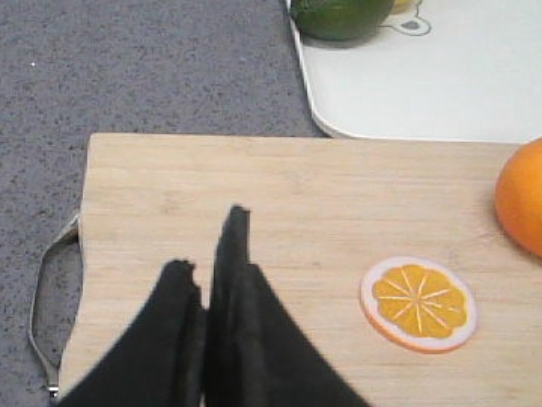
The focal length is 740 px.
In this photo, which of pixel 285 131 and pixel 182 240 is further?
pixel 285 131

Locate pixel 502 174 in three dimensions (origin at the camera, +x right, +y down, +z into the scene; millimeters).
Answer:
(129, -17, 426)

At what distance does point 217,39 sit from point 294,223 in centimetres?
21.7

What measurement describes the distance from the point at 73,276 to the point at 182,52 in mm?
231

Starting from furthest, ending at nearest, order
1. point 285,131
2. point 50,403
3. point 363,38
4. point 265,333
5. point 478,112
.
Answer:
point 363,38, point 478,112, point 285,131, point 50,403, point 265,333

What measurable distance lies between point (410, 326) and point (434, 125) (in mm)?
194

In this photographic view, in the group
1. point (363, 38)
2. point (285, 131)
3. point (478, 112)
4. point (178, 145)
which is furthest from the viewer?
point (363, 38)

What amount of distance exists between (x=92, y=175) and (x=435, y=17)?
0.362m

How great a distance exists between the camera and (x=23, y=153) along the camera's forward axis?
1.452 ft

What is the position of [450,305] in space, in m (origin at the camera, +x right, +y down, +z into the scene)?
(0.089, 0.050, 0.383)

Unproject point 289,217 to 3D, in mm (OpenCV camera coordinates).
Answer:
(10, 8, 414)

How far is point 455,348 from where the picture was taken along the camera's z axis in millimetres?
367

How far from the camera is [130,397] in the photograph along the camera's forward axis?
0.079m

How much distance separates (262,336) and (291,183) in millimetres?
343

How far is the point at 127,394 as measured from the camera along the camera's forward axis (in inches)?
3.13

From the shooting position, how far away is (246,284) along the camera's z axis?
0.109 meters

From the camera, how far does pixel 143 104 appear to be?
49.5 cm

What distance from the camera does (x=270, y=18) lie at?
606mm

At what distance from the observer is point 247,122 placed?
49.7 centimetres

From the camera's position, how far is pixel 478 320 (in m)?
0.383

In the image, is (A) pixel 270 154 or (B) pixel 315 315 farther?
(A) pixel 270 154

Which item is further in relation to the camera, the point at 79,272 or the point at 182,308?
the point at 79,272

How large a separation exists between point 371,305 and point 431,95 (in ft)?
0.747
